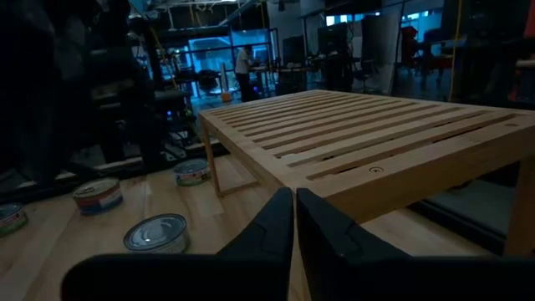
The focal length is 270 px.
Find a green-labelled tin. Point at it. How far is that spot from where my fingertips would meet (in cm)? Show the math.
Where the fingertips would meet: pixel (295, 198), depth ≈ 10.9 cm
Green-labelled tin: pixel (13, 218), depth ≈ 49.8 cm
Ahead = object depth - fingertip depth = 49.8 - 10.9 = 38.9 cm
Right of the fingertips ≈ -48.4 cm
Down from the fingertips ≈ 10.5 cm
Distance = sqrt(ahead^2 + right^2 + down^2) = sqrt(38.9^2 + (-48.4)^2 + 10.5^2) = 63.0 cm
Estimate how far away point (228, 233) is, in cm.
40.9
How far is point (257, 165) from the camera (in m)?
0.210
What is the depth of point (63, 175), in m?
0.698
